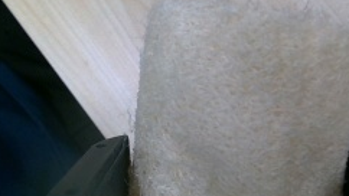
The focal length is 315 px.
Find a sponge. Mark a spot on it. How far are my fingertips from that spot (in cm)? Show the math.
Where the fingertips would meet: at (227, 154), depth ≈ 11.2 cm
Sponge: at (244, 108), depth ≈ 6.9 cm
Ahead = object depth − fingertip depth = 6.9 − 11.2 = -4.3 cm
Right of the fingertips ≈ 0.0 cm
Down from the fingertips ≈ -1.3 cm
Distance = √(ahead² + right² + down²) = √((-4.3)² + 0.0² + (-1.3)²) = 4.5 cm
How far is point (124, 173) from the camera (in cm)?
9.1
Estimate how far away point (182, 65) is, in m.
0.070
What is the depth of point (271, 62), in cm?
6.7
